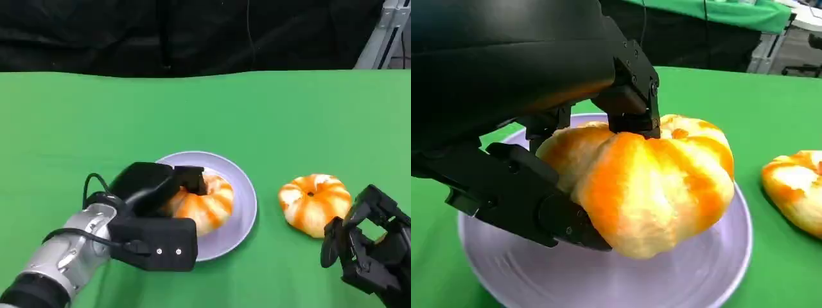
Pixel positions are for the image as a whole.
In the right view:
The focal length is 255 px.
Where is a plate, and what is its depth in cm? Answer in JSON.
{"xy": [681, 283], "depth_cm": 15.0}
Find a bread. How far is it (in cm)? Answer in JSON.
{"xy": [658, 186], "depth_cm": 10.7}
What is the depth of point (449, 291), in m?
0.138
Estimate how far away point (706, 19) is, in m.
0.740
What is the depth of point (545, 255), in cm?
15.6
